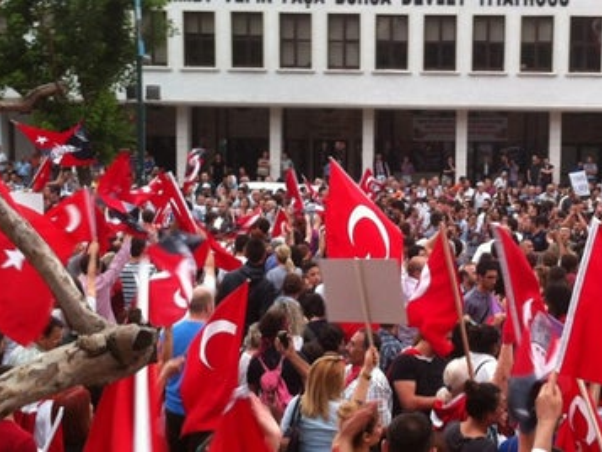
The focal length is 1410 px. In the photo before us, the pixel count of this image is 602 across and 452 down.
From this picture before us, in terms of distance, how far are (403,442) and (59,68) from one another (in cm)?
2537

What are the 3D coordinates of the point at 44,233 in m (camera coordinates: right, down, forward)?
(-1.54, 0.05, 8.62)

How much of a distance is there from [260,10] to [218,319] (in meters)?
39.3

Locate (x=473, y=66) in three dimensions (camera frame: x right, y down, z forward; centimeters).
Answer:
(555, -515, 4526)

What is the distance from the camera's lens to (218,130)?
49.1 meters

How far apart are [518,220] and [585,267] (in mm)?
13626

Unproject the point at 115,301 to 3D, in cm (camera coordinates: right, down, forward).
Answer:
(-151, 61, 1160)

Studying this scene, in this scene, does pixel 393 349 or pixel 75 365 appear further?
pixel 393 349

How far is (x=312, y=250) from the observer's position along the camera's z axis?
662 inches

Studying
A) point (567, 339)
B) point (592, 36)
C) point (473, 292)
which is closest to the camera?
point (567, 339)

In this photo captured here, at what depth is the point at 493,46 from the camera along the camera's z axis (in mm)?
45279

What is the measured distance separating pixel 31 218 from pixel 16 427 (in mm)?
2921

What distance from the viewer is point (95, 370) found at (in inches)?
114

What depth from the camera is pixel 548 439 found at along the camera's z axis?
15.3 feet

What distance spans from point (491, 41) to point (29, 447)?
134 ft

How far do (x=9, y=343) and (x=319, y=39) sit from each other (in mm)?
36942

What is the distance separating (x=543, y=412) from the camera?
472 cm

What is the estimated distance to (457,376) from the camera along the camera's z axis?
290 inches

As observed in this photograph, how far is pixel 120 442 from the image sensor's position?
4955mm

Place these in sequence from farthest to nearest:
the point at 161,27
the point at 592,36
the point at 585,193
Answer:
the point at 592,36
the point at 161,27
the point at 585,193

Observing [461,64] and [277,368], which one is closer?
[277,368]

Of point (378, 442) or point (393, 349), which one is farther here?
point (393, 349)

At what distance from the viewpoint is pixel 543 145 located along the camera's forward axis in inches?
1915
